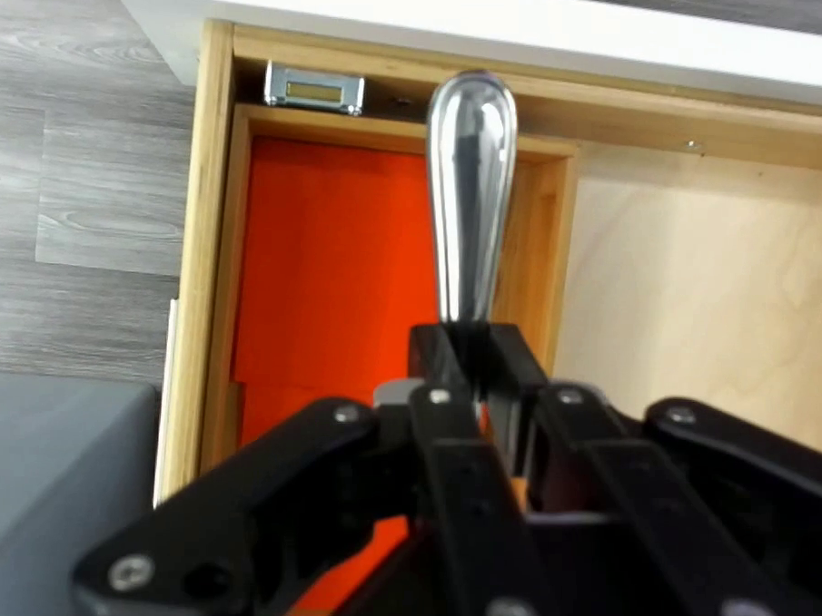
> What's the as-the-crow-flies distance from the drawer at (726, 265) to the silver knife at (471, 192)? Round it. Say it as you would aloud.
twenty-eight centimetres
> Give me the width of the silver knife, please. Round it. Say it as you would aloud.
two centimetres
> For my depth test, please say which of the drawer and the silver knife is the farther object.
the drawer
